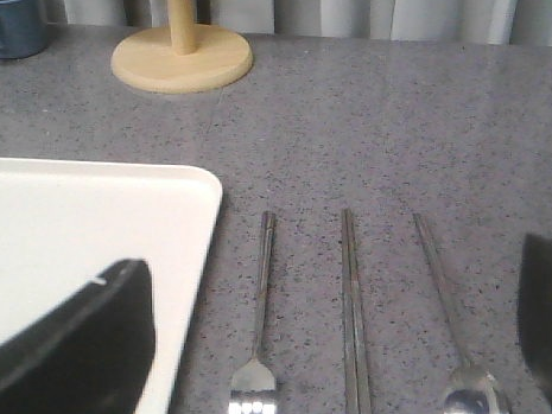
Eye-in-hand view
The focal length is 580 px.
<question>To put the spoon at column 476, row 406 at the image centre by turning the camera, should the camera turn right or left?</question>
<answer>Right.</answer>
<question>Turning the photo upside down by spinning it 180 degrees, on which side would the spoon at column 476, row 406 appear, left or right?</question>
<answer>Left.</answer>
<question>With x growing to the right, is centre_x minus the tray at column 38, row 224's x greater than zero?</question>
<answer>Yes.</answer>
